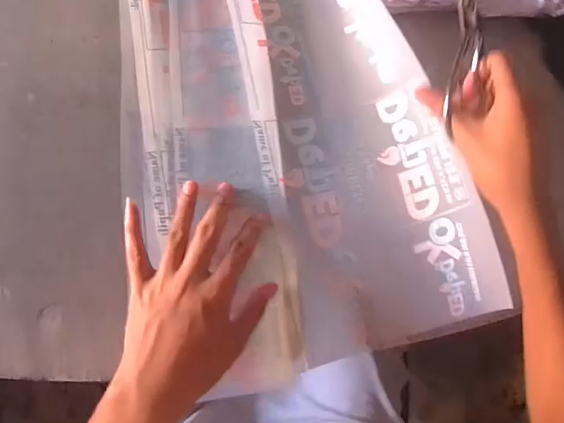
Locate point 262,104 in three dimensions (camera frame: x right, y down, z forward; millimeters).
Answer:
(-18, -103, 452)

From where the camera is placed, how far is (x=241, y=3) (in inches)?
18.47

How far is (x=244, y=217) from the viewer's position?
417 mm

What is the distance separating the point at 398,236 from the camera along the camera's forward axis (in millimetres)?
443

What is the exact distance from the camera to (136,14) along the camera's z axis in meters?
0.451

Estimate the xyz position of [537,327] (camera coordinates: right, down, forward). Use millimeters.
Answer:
(226, 110, 371)

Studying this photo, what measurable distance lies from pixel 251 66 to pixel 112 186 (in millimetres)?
180

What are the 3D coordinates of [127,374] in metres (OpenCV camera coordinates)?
(-0.111, 0.126, 0.332)

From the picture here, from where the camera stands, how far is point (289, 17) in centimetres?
48.7

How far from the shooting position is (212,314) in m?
0.354

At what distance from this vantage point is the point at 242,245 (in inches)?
15.52

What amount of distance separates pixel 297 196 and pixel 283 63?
139mm

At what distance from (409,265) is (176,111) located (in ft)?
0.867

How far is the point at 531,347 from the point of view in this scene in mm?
383

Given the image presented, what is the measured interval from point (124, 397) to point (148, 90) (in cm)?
28.5

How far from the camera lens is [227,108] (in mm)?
448
